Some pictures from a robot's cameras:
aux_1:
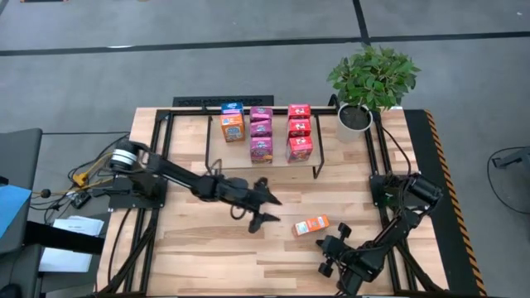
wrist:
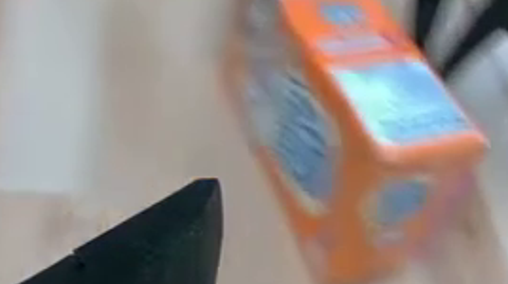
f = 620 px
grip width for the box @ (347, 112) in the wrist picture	12 cm.
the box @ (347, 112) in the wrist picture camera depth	20 cm.
